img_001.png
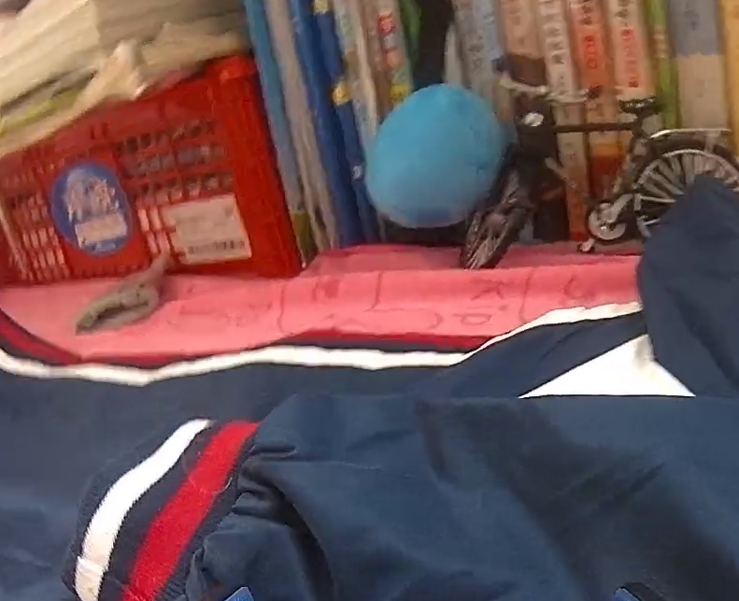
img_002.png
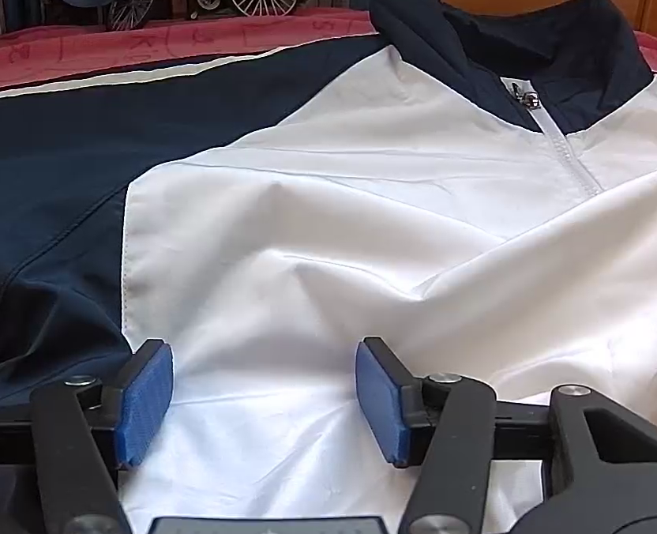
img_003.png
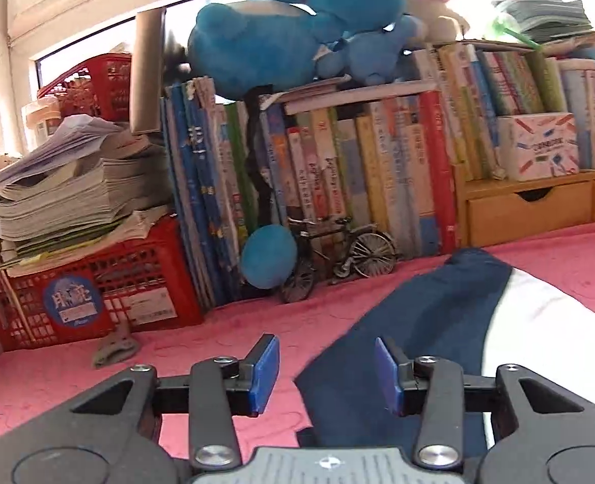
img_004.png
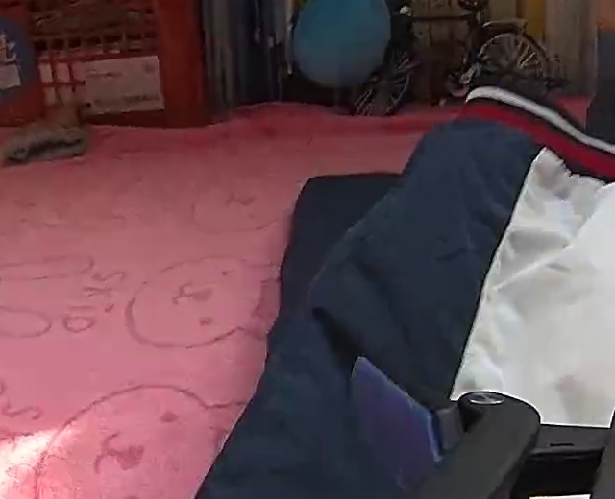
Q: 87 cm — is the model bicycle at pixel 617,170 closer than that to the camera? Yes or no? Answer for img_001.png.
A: Yes
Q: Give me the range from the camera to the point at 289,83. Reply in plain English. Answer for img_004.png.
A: The camera depth at the point at 289,83 is 53.0 cm.
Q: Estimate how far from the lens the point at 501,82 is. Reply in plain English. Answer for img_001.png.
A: The estimated depth of the point at 501,82 from the camera is 36.4 cm.
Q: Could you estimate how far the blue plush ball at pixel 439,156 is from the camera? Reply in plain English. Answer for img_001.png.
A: The blue plush ball at pixel 439,156 appears at a camera distance of 34.7 cm.
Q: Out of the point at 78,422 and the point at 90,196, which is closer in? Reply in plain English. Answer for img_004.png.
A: Of the two, the point at 78,422 and the point at 90,196, the one nearest the camera is the point at 78,422.
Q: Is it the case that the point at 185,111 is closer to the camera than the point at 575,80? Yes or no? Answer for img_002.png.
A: Yes
